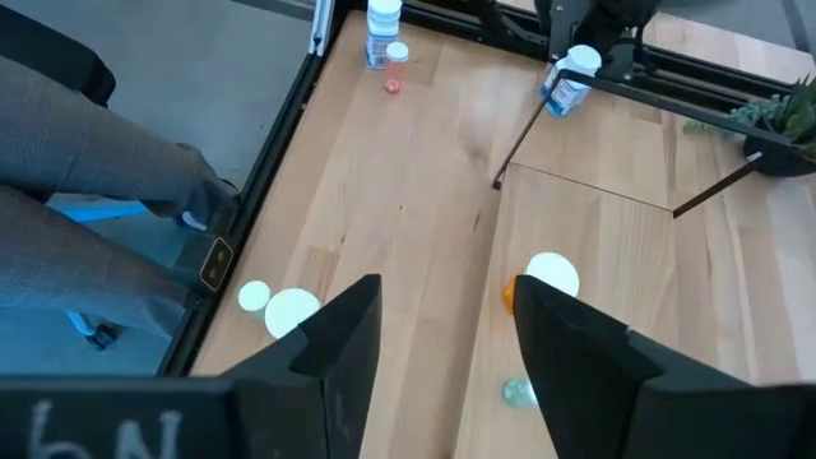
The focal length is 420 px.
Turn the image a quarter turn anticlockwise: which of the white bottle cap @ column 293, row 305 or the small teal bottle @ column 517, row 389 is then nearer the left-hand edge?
the white bottle cap

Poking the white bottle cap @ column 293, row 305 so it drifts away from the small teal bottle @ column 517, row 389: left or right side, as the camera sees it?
right

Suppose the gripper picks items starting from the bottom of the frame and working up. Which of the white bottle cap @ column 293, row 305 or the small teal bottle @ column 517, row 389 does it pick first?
the small teal bottle

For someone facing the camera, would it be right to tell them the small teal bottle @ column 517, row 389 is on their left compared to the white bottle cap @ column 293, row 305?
yes

